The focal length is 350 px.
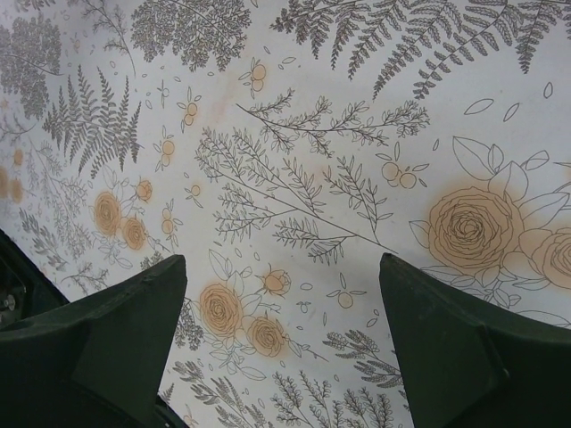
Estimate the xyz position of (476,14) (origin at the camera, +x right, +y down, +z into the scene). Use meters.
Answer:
(0.088, -0.093, 0.159)

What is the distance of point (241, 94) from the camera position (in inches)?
9.05

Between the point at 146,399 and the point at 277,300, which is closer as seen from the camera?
the point at 146,399

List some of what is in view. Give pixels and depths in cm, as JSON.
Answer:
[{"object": "fern-printed countertop", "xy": [294, 196], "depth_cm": 21.5}]

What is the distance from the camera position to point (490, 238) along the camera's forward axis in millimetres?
163

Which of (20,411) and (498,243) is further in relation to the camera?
(498,243)

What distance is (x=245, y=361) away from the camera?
0.243 m

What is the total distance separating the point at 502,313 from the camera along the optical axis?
0.277ft

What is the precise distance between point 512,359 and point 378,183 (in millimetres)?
134

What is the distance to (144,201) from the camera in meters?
0.286

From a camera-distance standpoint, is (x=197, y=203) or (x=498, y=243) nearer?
(x=498, y=243)

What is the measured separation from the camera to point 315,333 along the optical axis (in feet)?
0.702

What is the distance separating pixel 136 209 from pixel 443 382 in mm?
267

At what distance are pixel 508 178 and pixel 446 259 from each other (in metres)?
0.047

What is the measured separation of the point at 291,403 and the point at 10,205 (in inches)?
15.88

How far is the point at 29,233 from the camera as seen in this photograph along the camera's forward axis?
15.45 inches

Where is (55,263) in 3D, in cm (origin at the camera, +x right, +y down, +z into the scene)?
(-24.3, 4.8, 36.7)

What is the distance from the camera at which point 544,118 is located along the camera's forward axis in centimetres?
14.9
